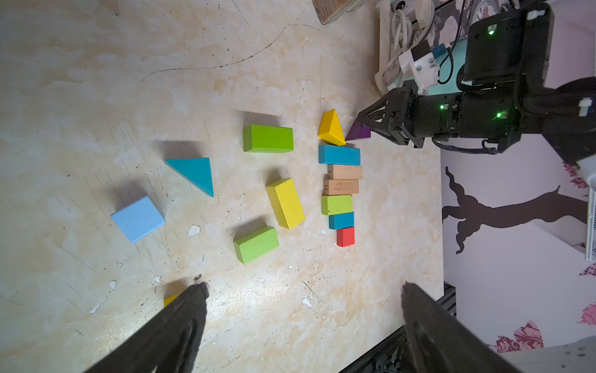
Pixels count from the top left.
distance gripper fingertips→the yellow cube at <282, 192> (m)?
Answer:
0.185 metres.
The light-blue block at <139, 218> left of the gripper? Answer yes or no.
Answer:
Yes.
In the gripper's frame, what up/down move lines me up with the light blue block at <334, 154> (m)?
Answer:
0.036 metres down.
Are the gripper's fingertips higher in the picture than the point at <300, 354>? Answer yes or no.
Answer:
Yes.
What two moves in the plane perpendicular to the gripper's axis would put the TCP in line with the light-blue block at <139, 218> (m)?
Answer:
0.145 metres left; 0.027 metres down.
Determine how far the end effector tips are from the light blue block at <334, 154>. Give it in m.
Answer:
0.277 metres.
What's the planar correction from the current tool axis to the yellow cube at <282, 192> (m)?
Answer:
0.022 metres left; 0.051 metres down.
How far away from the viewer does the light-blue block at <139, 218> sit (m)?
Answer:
0.188 metres.
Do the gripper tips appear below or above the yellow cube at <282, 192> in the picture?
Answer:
Below.
